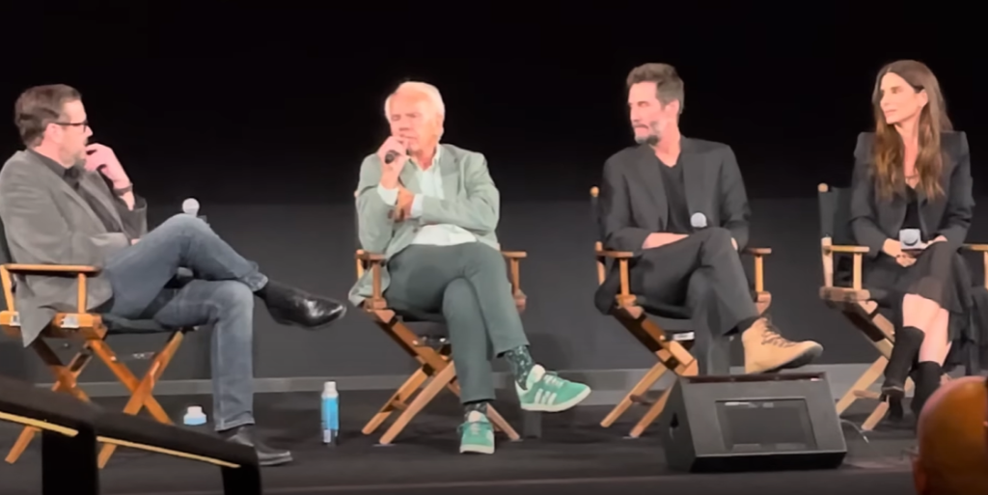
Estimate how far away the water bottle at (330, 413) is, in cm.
645.3
